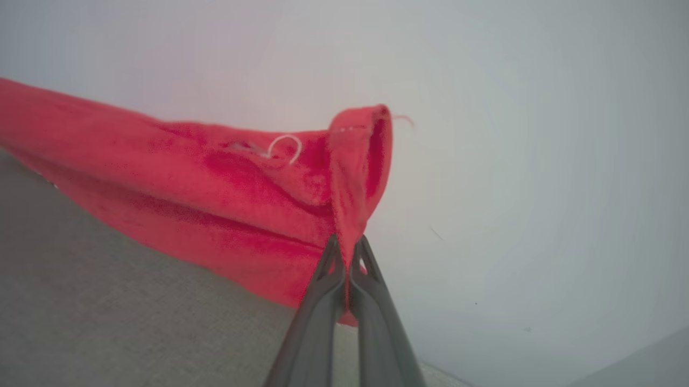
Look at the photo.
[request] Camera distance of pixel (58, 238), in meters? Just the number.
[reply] 0.153
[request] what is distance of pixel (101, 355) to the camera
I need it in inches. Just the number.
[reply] 4.4
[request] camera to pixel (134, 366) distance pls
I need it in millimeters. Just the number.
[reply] 113
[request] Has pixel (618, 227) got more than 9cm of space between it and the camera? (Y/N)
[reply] Y.
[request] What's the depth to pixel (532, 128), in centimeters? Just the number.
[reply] 20.1
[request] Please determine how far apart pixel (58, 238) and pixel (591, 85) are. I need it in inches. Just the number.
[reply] 14.3
